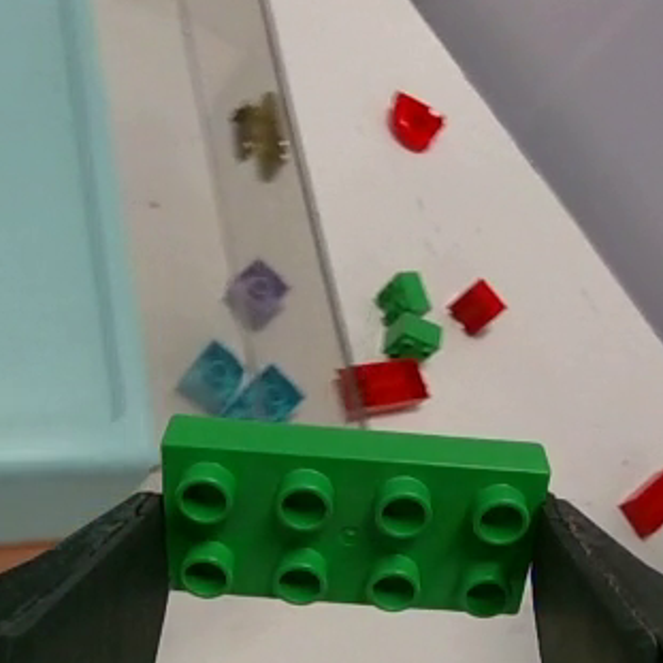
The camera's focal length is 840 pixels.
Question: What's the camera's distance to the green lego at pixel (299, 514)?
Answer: 13.8cm

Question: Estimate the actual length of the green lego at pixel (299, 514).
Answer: 6.0cm

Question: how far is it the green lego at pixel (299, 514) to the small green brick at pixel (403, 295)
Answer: 48.2cm

